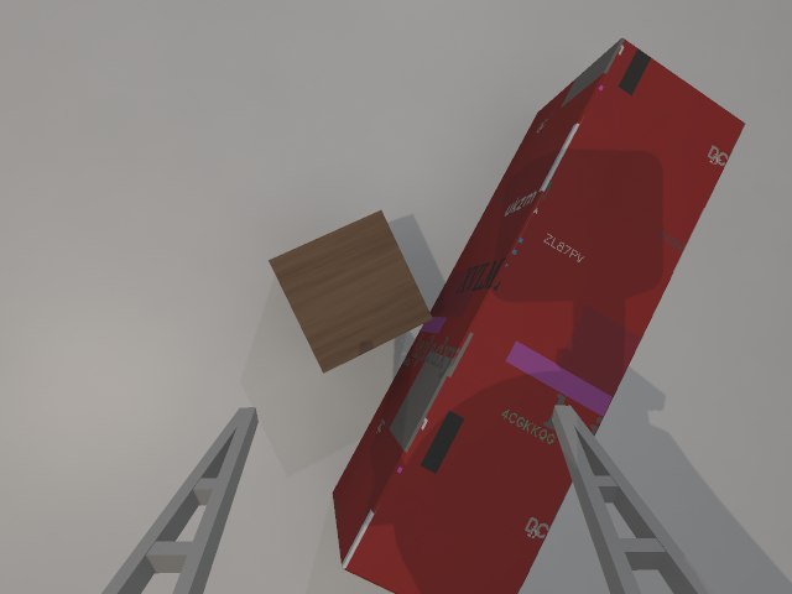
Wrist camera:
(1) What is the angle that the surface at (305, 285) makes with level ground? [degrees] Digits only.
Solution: 0
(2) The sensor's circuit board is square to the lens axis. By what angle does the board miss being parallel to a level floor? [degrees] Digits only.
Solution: 10
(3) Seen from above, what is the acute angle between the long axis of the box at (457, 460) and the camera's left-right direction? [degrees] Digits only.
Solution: 61
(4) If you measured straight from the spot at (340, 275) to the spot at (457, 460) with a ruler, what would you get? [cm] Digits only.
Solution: 7.1
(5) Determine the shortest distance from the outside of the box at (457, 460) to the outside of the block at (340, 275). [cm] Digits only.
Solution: 0.6
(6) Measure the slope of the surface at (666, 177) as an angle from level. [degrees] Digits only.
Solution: 0
